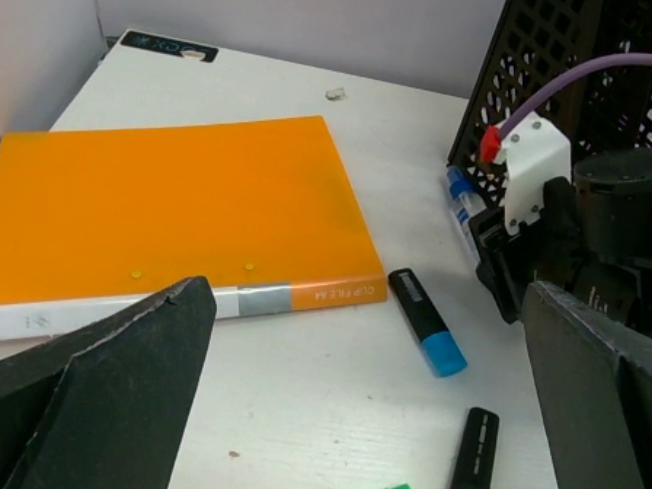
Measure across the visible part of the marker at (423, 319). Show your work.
Real span ≈ 10.3 cm
Edges: (396, 271), (454, 372)
Span in pixels = √((454 - 396)² + (372 - 271)²) = 116 px
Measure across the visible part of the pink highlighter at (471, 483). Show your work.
Real span ≈ 2.7 cm
Edges: (451, 479), (489, 487)
Span in pixels = √((489 - 451)² + (487 - 479)²) = 39 px
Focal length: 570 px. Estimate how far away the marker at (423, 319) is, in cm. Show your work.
Depth = focal length × real span / span in pixels = 570 × 10.3 / 116 = 50.6 cm
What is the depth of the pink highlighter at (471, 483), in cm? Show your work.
Depth = focal length × real span / span in pixels = 570 × 2.7 / 39 = 39.5 cm
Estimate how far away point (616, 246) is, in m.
0.321
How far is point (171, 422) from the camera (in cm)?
12.5
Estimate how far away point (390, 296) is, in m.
0.503
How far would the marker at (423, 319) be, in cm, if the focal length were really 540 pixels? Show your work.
Depth = focal length × real span / span in pixels = 540 × 10.3 / 116 = 47.9 cm
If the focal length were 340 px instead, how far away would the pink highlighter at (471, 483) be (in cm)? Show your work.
Depth = focal length × real span / span in pixels = 340 × 2.7 / 39 = 23.5 cm
